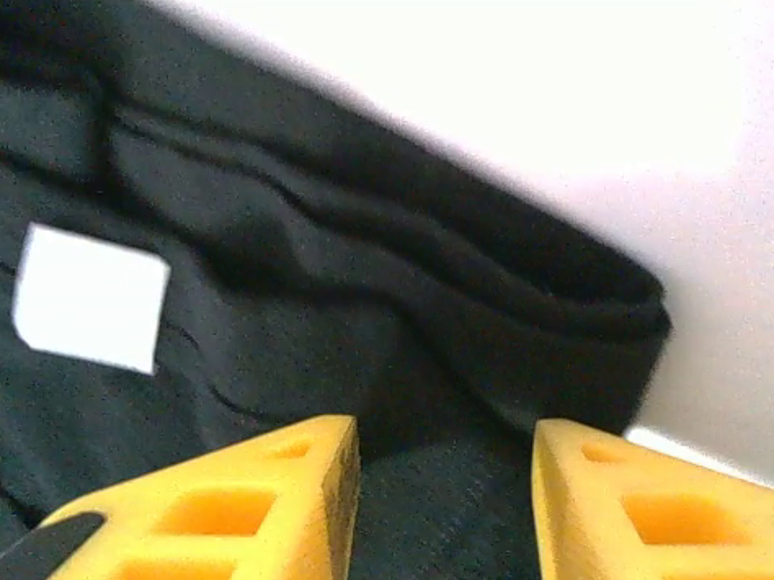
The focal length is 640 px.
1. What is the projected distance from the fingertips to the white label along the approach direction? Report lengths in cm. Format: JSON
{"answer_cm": 4.0}
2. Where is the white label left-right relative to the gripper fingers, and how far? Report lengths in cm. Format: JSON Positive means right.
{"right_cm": -7.4}
